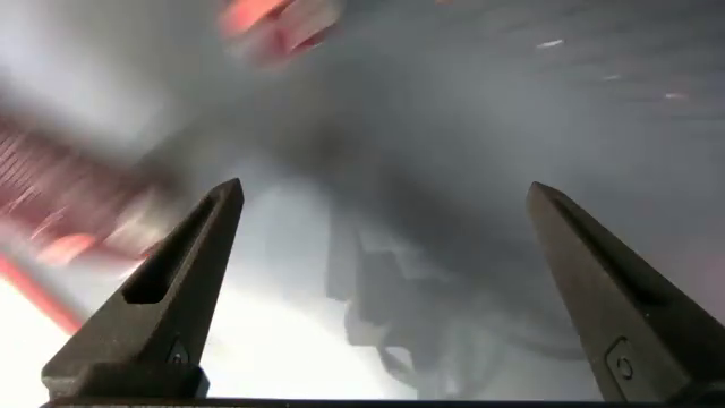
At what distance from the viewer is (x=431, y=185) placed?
0.818 feet

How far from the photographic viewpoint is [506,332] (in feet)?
0.708

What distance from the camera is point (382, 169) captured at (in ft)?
0.835

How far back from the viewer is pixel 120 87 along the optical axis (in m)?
0.270

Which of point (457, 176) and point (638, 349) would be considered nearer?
point (638, 349)

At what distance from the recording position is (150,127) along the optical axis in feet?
0.869

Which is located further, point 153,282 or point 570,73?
point 570,73

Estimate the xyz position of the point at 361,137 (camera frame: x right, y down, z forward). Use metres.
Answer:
(0.002, -0.046, 0.260)

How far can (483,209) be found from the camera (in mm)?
242

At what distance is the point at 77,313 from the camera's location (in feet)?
0.760

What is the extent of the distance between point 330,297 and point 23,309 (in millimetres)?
194

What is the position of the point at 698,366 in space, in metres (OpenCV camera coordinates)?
(0.059, 0.028, 0.064)

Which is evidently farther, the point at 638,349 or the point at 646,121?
the point at 646,121

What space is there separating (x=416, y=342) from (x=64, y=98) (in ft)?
0.977

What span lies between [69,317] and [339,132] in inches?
8.21

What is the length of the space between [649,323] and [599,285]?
0.050ft

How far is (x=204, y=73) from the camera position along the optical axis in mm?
271

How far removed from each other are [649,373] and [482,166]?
19.1 cm

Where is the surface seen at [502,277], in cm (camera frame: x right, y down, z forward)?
(8.8, 4.5, 22.7)

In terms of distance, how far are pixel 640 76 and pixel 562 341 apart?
167 mm

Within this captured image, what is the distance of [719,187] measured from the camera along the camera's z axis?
0.753ft
